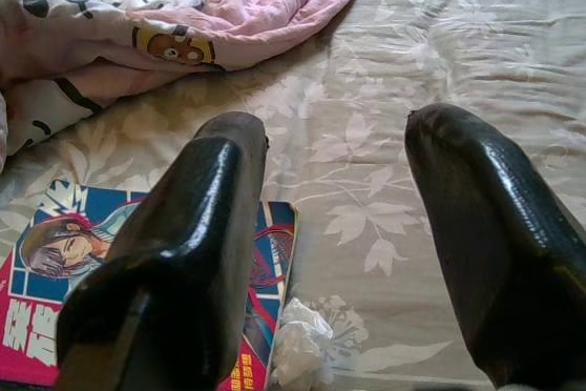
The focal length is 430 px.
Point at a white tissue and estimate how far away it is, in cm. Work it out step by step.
Location: (305, 335)
Edge pixels: (275, 344), (326, 347)
Apparent size = √((326 - 275)² + (347 - 344)²) = 51 px
Real size ≈ 3.3 cm
Distance = focal length · real size / apparent size = 430 · 3.3 / 51 = 27.8 cm
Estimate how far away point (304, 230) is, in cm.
33.6
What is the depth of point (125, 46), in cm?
39.5
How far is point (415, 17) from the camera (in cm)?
53.6
